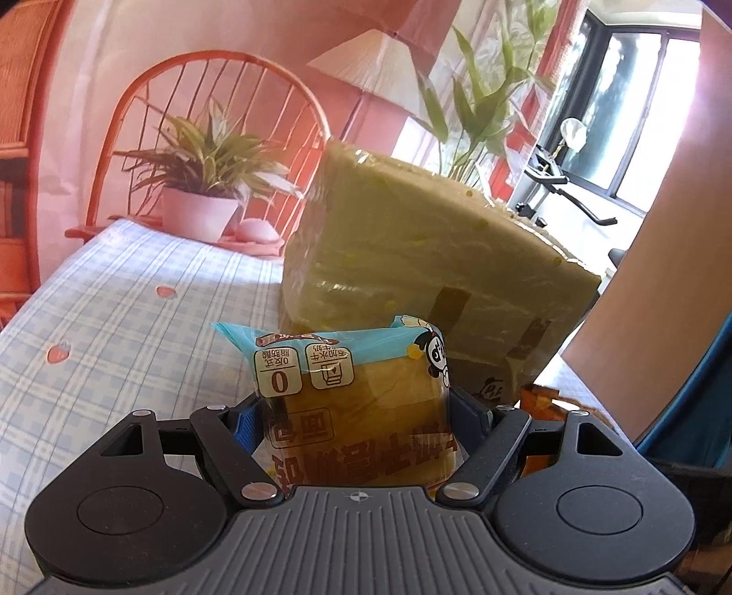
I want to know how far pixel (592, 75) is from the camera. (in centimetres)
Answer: 136.1 centimetres
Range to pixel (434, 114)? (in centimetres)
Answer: 59.2 centimetres
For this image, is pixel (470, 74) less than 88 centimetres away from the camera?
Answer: yep
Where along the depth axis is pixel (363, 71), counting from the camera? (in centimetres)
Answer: 49.0 centimetres
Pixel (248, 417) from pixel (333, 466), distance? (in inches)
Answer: 1.4 inches
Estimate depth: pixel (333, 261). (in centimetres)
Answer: 24.8 centimetres
